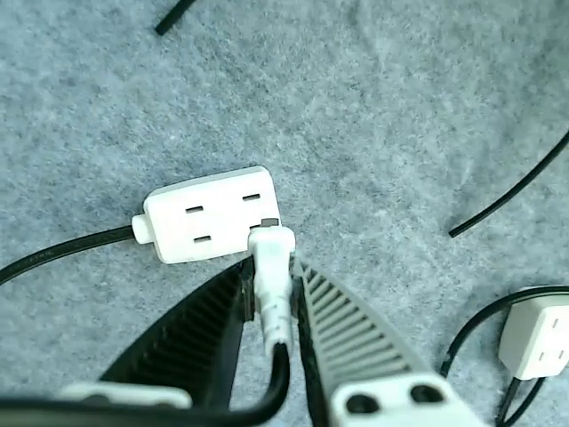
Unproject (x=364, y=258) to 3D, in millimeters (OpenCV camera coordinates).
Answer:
(38, 21, 191)

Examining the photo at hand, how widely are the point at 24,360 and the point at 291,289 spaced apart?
14.5 centimetres

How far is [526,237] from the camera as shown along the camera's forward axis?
202 mm

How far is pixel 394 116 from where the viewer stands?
16.9 cm

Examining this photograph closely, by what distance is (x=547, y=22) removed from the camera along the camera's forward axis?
16.6 cm

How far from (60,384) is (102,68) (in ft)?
0.484

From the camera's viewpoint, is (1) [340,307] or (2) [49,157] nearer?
(1) [340,307]

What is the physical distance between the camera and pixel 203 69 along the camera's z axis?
151mm

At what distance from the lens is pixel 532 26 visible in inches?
6.50

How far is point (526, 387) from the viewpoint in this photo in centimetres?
24.1

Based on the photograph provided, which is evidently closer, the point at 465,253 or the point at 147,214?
the point at 147,214

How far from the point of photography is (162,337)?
0.302 feet

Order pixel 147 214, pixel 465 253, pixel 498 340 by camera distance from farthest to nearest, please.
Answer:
pixel 498 340 > pixel 465 253 > pixel 147 214

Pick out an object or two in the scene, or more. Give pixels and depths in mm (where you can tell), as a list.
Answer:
- white two-prong plug [269, 242]
- white rectangular outlet socket [209, 215]: 150 mm

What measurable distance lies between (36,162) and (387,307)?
17.0 centimetres

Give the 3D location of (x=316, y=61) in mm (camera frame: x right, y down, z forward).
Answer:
(13, -59, 156)

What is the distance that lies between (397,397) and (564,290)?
0.579 ft

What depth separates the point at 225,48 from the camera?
15.0 centimetres
